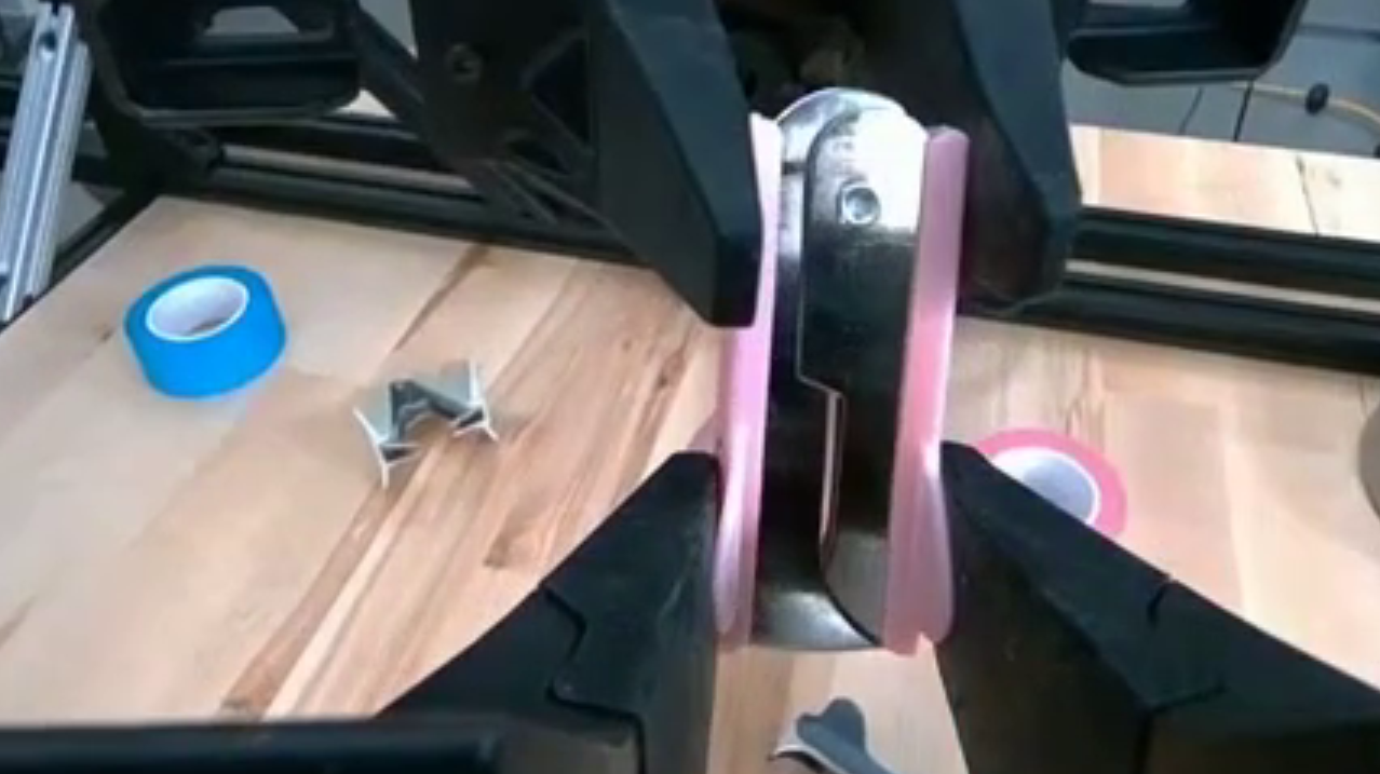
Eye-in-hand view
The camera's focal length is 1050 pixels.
How much jaw opening does the pink staple remover require, in meters?
=> ~0.021 metres
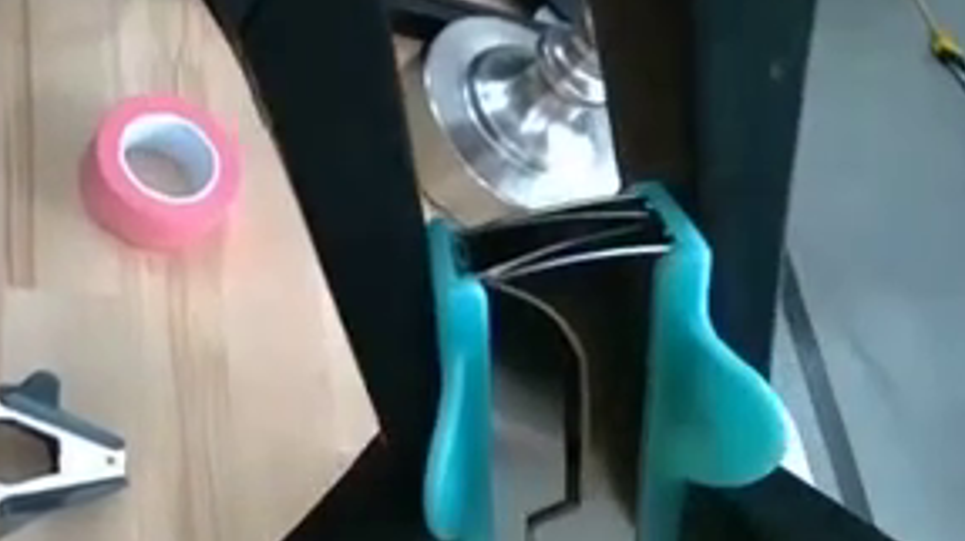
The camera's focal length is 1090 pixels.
How much jaw opening does the pink tape roll require, in meters?
=> ~0.061 metres
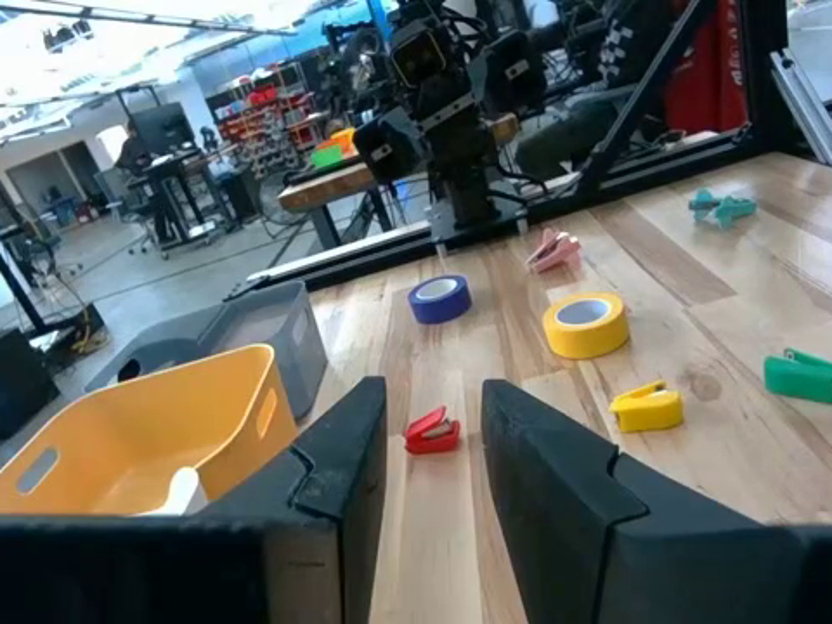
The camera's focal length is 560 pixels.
How much jaw opening does the blue tape roll require, in meters?
=> ~0.060 metres
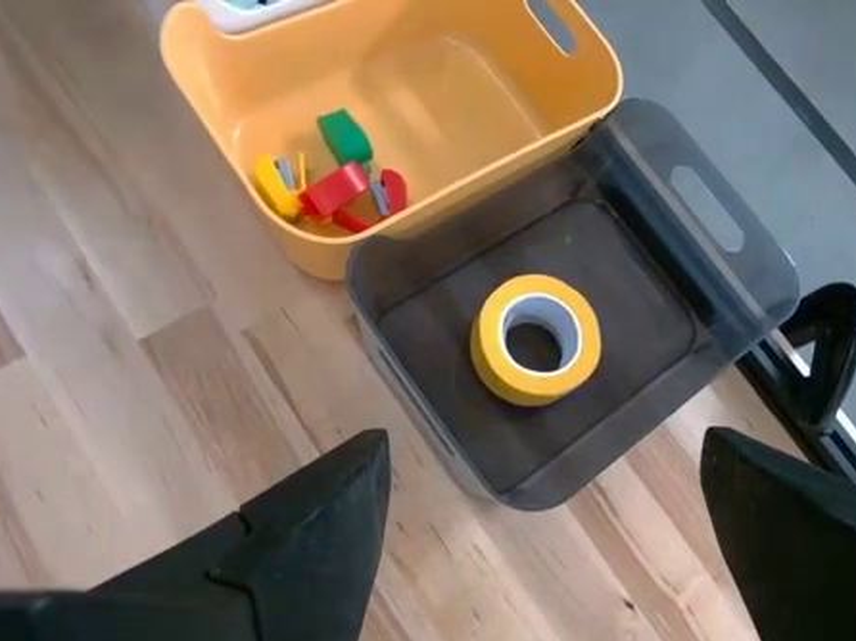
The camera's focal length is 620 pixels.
How much jaw opening does the yellow roll at <534, 298> require, in meters?
=> ~0.063 metres
